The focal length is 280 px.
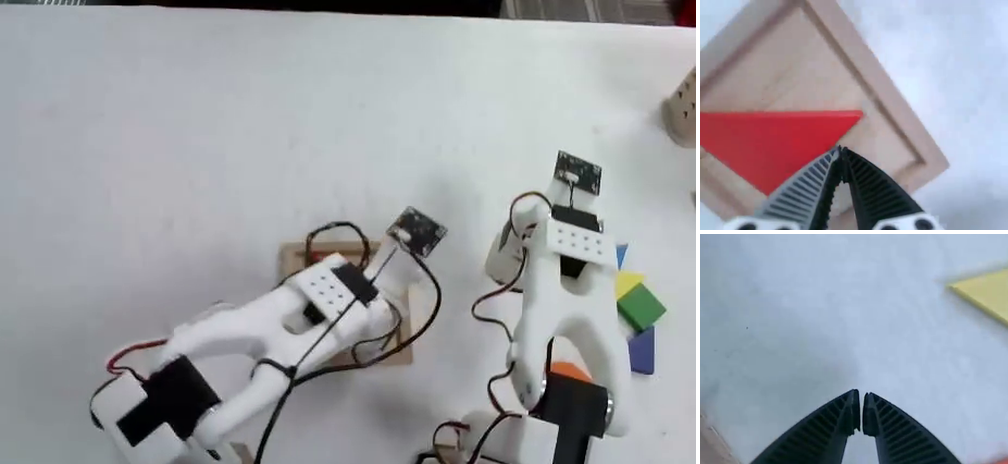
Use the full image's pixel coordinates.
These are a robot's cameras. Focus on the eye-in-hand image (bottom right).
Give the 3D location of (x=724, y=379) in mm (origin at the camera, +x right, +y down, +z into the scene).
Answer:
(-67, 16, 152)

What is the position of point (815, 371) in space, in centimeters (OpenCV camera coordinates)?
(-2.0, 1.1, 14.4)

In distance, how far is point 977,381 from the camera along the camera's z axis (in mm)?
134

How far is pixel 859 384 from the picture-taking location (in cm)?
14.3

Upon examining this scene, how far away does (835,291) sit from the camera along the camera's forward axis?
0.13m

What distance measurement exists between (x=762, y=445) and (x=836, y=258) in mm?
112

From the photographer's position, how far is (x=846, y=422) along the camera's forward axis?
113 mm

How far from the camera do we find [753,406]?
0.511ft

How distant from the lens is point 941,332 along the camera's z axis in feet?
0.42

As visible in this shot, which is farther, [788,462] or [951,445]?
[951,445]

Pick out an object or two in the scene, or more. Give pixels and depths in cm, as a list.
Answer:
- table (793, 300): 13.4 cm

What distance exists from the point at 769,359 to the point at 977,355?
0.336 feet

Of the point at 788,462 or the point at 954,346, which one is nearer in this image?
the point at 788,462

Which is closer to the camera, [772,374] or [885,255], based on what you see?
[885,255]

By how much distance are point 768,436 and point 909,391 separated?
3.29 inches

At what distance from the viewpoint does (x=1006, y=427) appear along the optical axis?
0.14 meters

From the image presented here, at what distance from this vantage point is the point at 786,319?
0.451 feet
